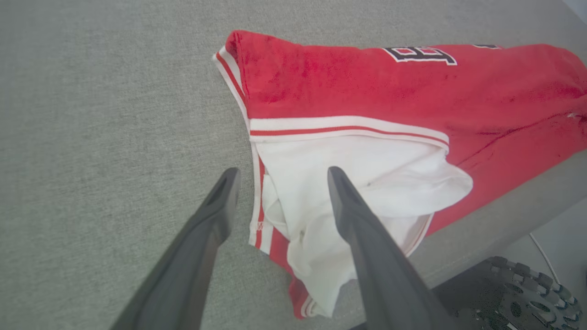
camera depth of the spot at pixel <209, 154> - 16.5cm
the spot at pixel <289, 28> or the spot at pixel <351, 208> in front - the spot at pixel <351, 208>
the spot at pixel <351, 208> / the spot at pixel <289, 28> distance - 20.0cm
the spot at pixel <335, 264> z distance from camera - 14.2cm
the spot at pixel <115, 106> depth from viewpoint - 16.3cm
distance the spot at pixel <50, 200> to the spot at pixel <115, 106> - 7.6cm
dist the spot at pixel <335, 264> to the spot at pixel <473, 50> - 25.7cm
